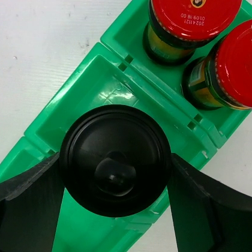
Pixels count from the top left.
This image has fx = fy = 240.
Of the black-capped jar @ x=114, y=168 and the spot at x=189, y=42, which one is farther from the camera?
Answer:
spot at x=189, y=42
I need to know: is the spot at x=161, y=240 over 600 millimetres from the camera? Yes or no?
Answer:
no
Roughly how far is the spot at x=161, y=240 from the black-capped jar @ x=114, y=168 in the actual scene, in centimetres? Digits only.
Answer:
27.4
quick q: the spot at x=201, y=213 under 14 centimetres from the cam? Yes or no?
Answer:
yes
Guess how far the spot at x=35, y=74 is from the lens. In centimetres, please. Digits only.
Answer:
30.8
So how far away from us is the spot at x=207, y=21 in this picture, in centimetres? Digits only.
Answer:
16.8
